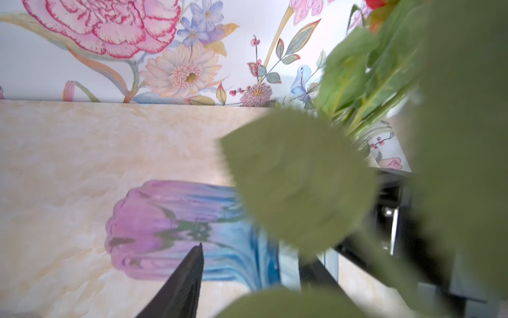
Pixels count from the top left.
the pale pink rose at pixel (x=117, y=28) side relative to gripper (left/right) = left
the pale pink rose at pixel (x=117, y=28) camera distance (cm) = 24.0
